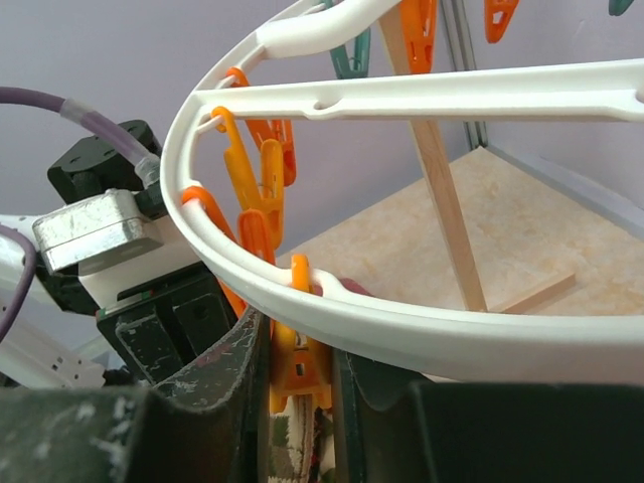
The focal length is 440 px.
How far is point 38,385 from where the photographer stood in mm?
506

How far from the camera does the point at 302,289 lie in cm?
10.9

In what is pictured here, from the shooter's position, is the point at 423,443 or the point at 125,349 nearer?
the point at 423,443

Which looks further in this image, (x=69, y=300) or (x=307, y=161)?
(x=307, y=161)

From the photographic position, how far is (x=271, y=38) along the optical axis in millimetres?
231

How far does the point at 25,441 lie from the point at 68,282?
32.4cm

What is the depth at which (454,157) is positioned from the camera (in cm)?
92.6

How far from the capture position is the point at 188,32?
0.67 metres

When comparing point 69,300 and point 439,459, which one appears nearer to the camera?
point 439,459

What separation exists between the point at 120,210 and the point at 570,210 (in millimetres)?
675

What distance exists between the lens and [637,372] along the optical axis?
86 millimetres

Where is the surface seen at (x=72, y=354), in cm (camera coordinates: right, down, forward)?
(-31.2, 14.2, 53.8)

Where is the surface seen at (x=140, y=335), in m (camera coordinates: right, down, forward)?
(-0.087, 0.045, 0.207)

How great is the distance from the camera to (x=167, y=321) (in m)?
0.21

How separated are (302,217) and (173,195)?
751 millimetres

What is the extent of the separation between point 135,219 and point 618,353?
17.1cm

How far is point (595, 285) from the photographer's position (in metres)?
0.56
